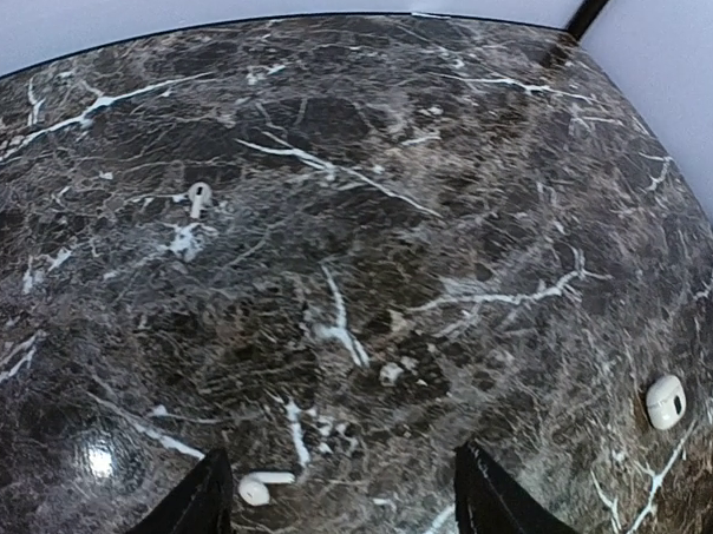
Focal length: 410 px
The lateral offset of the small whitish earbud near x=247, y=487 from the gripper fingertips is 2 centimeters left.
